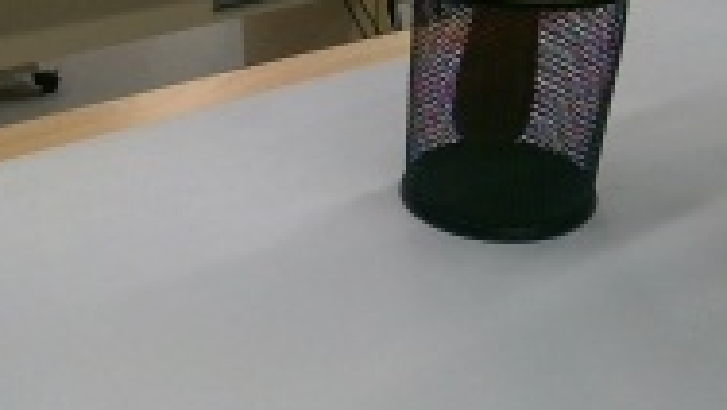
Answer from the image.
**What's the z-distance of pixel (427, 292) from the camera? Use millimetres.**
Approx. 310 millimetres.

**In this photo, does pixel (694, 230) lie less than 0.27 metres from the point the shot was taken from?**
No.

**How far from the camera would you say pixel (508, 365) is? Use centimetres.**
Approx. 27.5 centimetres.

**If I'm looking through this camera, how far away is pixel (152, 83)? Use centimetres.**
Approx. 213.9 centimetres.

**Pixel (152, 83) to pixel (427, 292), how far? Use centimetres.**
Approx. 194.8 centimetres.

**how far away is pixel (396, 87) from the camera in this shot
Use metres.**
Approx. 0.495 metres.

